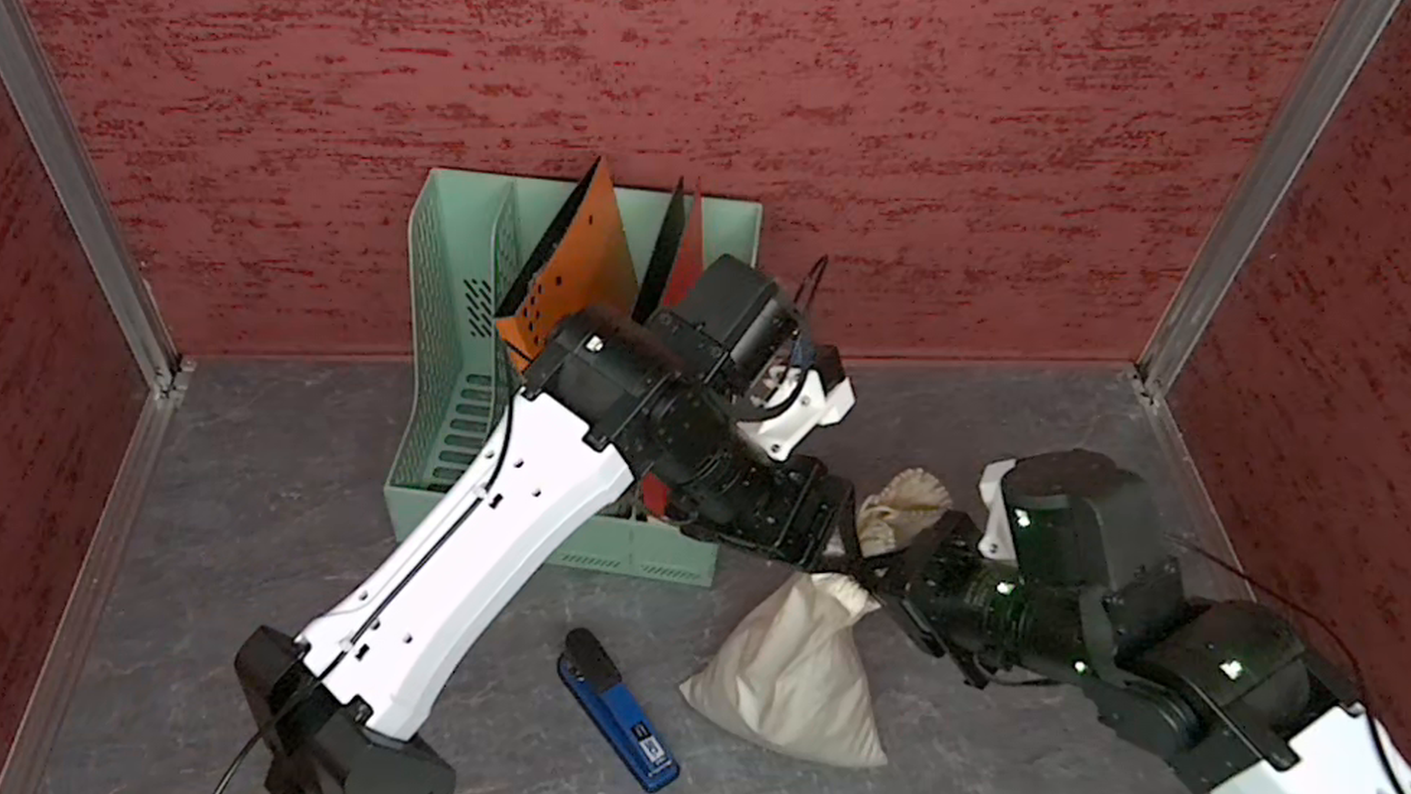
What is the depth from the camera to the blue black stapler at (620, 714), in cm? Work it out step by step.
Physical size: about 15.3 cm
Edge pixels: (565, 646), (674, 781)
Size in pixels = sqrt((674 - 565)^2 + (781 - 646)^2) = 174 px
Focal length: about 1040 px
Distance from the camera = focal length * physical size / size in pixels = 1040 * 15.3 / 174 = 91.4 cm
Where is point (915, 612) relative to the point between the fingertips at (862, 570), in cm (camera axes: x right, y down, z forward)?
0.8, 1.4, -10.1
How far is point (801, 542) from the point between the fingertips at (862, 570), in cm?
10.3
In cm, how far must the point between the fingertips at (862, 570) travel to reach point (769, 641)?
10.8
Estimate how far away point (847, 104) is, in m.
1.00
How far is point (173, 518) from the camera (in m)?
1.09
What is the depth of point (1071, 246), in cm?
113.5
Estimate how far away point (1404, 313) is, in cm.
89.4
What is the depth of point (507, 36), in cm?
95.1
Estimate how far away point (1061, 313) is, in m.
1.21
